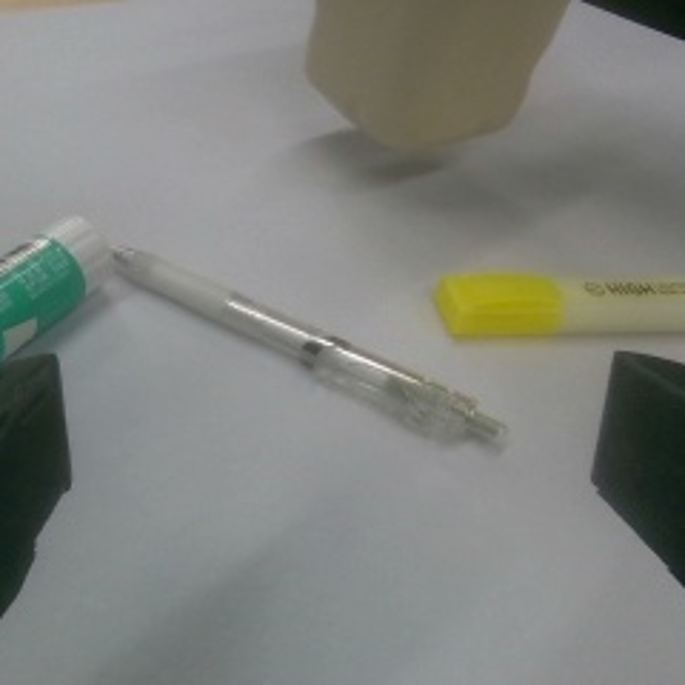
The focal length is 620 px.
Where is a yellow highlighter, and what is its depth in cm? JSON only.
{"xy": [583, 303], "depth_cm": 22.1}
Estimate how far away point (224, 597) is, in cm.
14.4
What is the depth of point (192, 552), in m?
0.151
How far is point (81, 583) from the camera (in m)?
0.142
